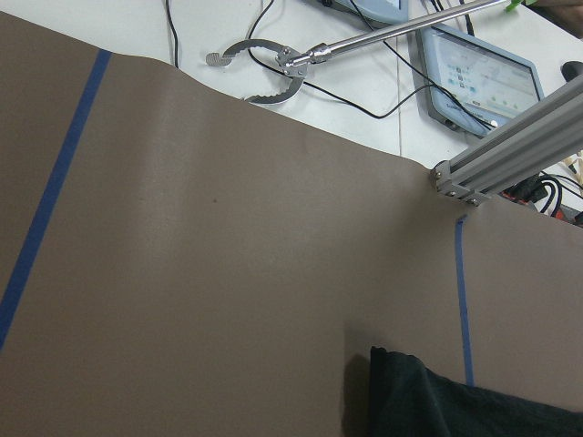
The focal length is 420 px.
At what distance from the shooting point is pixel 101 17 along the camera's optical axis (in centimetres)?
51.5

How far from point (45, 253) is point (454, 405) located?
36.9cm

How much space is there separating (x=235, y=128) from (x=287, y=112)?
0.191 m

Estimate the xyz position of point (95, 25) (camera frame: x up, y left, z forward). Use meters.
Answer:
(0.234, 0.236, 0.507)

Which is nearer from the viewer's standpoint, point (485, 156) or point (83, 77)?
point (83, 77)

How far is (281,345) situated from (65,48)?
0.311 m

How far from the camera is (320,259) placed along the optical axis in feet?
1.289

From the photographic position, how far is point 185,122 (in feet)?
1.259

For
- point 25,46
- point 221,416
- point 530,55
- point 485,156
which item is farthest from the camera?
point 530,55

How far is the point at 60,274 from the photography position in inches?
11.66

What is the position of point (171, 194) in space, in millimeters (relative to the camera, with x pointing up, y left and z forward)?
(22, 100, 353)

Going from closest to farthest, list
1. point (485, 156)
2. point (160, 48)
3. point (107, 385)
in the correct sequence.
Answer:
point (107, 385) < point (485, 156) < point (160, 48)

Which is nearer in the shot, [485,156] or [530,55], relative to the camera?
[485,156]

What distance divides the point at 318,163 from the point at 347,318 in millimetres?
157

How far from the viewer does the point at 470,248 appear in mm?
483

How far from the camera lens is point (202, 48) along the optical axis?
560 mm

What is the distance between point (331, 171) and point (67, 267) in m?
0.255

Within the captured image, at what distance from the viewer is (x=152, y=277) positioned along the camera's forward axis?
32.2 centimetres

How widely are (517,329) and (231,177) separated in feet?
1.165

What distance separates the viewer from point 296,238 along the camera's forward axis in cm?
38.9

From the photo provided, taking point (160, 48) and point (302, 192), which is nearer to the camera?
point (302, 192)

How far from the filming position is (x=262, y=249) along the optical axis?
1.217ft

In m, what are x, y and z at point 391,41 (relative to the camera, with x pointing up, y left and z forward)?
(0.316, -0.175, 0.745)
